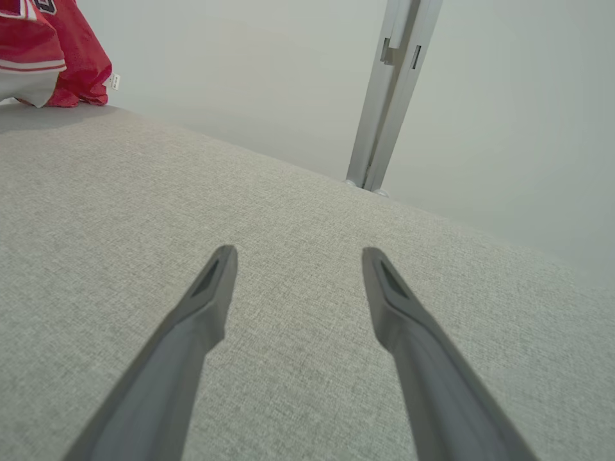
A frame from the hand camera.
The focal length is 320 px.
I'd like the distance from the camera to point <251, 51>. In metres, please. 0.631 m from the camera.
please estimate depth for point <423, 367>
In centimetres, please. 6.9 cm or so.
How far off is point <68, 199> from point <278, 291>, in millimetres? I'd say 193 mm.
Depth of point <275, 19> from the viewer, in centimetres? Its depth is about 58.2 cm.
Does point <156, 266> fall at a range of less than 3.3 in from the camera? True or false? false
